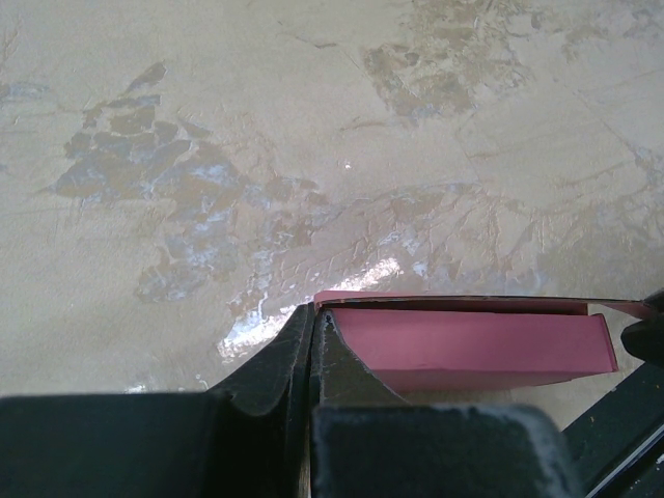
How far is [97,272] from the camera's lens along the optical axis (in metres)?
0.223

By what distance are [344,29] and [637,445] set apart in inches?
13.86

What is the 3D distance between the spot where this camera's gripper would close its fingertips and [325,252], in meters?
0.104

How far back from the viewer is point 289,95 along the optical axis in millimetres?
290

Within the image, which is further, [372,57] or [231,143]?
[372,57]

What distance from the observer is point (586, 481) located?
22.8cm

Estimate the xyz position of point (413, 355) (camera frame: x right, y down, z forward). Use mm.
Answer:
(28, 39, 152)

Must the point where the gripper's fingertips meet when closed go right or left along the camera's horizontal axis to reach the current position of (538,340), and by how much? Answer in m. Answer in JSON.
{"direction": "right", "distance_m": 0.088}

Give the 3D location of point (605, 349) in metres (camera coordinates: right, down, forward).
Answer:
(0.111, 0.040, 0.166)

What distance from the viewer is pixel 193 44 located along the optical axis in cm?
29.3

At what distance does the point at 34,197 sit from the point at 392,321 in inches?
8.70

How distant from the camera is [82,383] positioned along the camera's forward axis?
0.202m

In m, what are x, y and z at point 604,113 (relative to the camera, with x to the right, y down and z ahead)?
(0.224, -0.117, 0.337)

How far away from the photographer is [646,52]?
37.8 centimetres

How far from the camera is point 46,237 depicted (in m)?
0.226

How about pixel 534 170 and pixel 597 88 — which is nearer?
pixel 534 170

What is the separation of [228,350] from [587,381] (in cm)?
21.7

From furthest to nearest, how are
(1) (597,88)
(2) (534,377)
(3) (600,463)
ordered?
(1) (597,88) → (3) (600,463) → (2) (534,377)

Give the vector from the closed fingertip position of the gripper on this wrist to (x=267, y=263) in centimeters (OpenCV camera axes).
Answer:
(-3.4, -1.8, 9.3)

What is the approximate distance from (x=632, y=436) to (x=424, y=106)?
0.256 metres

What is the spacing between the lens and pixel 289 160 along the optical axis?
270 millimetres

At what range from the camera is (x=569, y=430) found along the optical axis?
23.6 centimetres

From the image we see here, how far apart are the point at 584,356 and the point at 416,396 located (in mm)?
94

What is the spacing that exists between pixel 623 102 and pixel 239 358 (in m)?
0.377

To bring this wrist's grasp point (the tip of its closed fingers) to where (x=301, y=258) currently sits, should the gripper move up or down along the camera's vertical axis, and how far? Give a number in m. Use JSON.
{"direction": "up", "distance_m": 0.020}

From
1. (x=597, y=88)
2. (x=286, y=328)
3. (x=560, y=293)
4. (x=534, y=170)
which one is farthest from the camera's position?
(x=597, y=88)

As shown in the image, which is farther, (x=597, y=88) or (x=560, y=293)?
(x=597, y=88)
